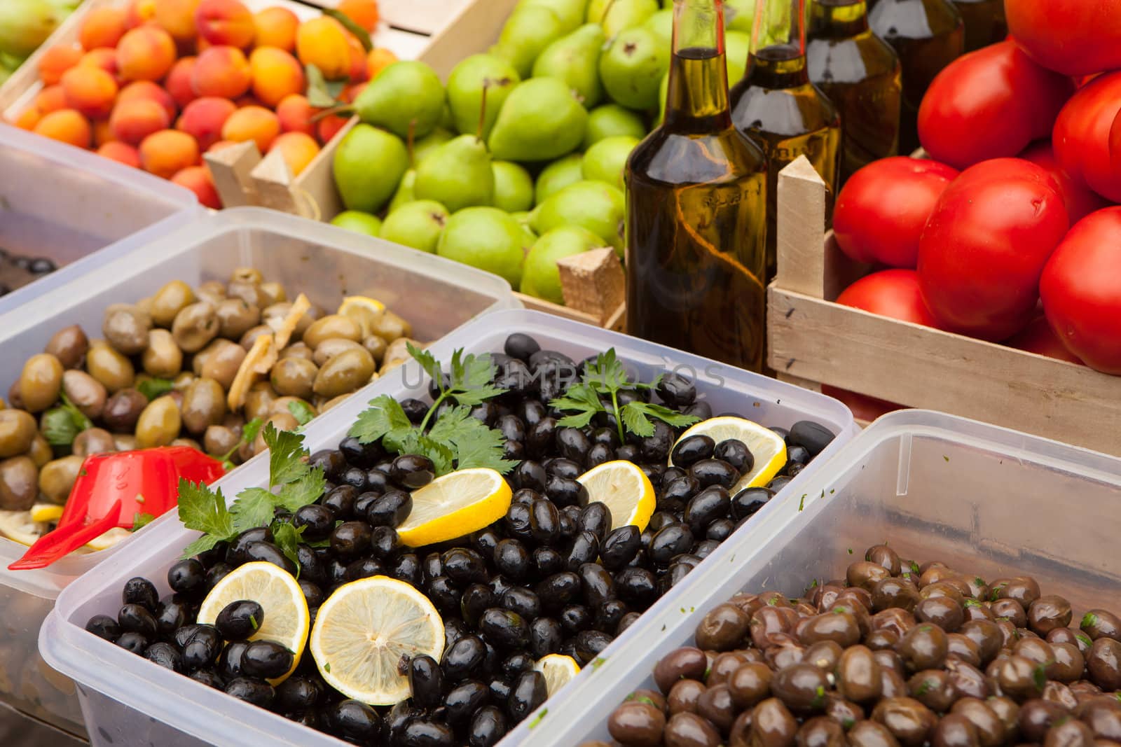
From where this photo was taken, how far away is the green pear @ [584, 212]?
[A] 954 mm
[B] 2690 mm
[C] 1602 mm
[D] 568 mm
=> [A] 954 mm
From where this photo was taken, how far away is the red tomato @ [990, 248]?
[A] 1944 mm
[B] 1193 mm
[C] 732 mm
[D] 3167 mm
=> [C] 732 mm
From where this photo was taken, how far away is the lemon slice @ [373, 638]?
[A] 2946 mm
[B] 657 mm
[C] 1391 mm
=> [B] 657 mm
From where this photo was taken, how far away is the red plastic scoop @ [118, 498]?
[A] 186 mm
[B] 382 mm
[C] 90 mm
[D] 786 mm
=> [D] 786 mm
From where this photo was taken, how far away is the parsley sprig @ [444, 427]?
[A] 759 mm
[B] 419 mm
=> [A] 759 mm
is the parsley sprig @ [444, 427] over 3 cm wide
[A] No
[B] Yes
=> [B] Yes
